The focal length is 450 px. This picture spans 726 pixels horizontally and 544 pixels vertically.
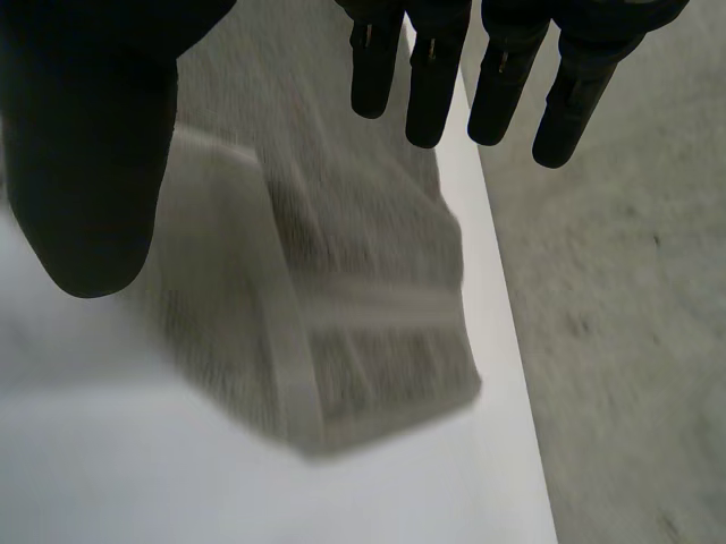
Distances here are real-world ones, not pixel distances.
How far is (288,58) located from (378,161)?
0.097m

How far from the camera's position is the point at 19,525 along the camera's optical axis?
12.7 cm

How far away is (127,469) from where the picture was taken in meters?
0.152

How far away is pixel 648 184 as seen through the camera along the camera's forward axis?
477 mm

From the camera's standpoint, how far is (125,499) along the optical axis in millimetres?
149

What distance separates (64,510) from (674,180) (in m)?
0.556

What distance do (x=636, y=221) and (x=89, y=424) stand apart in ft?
1.711

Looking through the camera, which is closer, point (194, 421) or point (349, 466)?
point (194, 421)

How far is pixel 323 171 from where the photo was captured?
271mm

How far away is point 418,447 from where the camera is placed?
29.6cm

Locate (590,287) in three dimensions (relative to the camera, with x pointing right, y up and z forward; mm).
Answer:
(259, -21, 498)

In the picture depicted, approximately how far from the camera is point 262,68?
9.59 inches

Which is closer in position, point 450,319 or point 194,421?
point 194,421

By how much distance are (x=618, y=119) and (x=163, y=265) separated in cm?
52.4

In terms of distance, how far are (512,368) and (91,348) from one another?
43.8cm

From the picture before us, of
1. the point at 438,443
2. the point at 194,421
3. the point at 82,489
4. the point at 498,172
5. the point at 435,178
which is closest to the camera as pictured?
the point at 82,489

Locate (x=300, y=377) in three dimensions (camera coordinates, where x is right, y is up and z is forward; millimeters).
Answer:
(-29, -54, 221)

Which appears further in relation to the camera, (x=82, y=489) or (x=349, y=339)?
(x=349, y=339)

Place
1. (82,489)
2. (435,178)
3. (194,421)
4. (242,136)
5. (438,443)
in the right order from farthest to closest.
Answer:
(435,178)
(438,443)
(242,136)
(194,421)
(82,489)

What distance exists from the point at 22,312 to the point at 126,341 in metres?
0.033

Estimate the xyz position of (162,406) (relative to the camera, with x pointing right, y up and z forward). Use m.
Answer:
(-0.073, -0.052, 0.166)

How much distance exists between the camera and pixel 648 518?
0.428 metres

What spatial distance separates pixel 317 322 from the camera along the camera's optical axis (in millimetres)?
239
